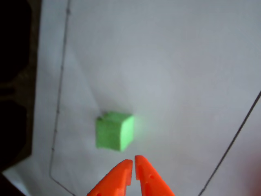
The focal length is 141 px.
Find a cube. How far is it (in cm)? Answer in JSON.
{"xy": [114, 131], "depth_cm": 15.0}
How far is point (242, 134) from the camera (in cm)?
13.0
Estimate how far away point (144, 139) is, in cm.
17.9
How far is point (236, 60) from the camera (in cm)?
12.3
